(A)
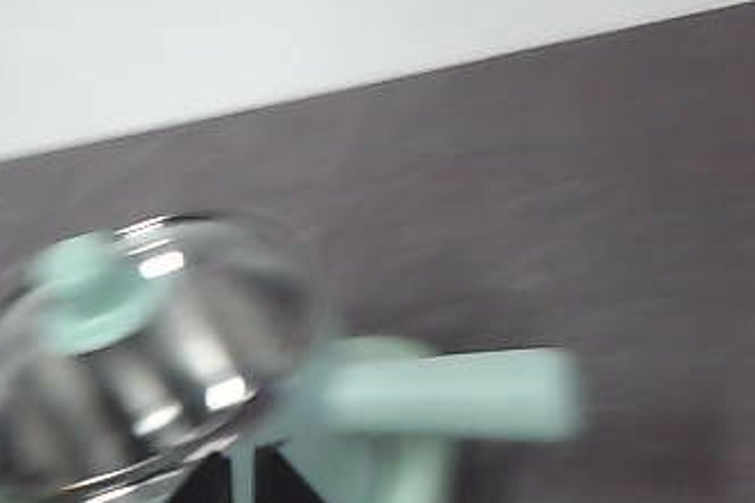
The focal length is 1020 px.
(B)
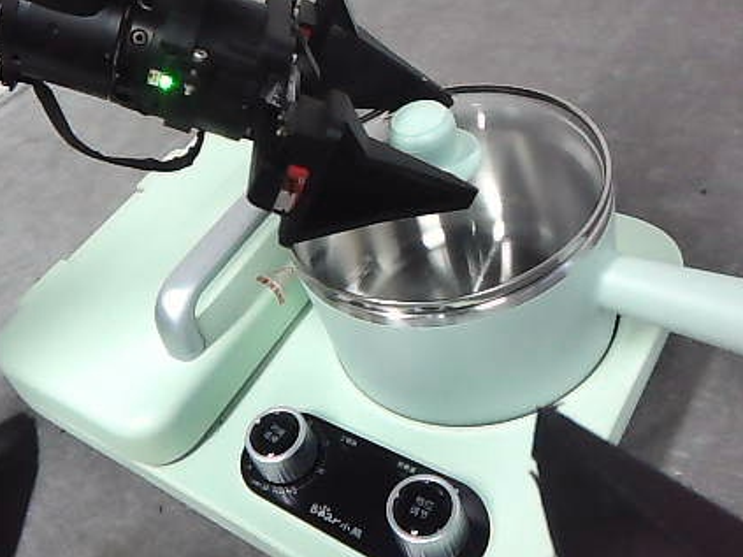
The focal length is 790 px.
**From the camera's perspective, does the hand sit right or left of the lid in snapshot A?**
right

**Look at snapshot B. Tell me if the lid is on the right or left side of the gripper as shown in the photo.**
right

